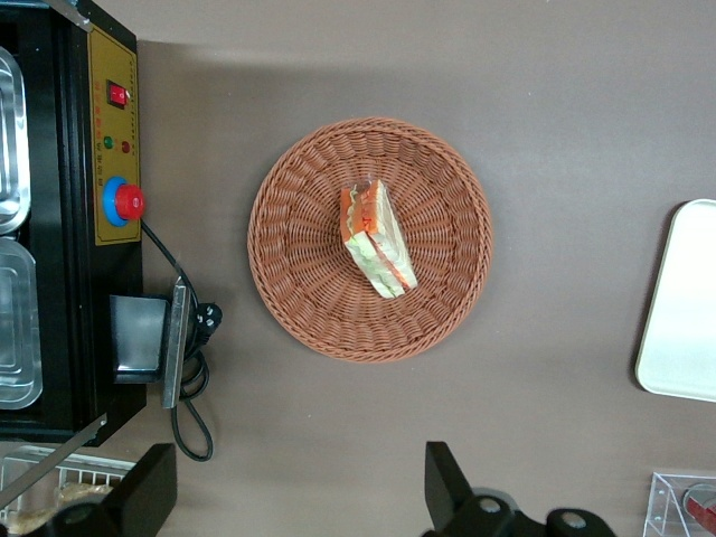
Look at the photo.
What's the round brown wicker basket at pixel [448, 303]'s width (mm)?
292mm or so.

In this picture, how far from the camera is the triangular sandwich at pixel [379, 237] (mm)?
About 446mm from the camera.

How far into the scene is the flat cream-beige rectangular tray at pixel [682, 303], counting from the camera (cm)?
About 57.5cm.

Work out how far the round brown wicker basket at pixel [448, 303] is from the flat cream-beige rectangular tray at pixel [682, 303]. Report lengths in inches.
~12.7in

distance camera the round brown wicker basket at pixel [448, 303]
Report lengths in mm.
It's about 545mm away.

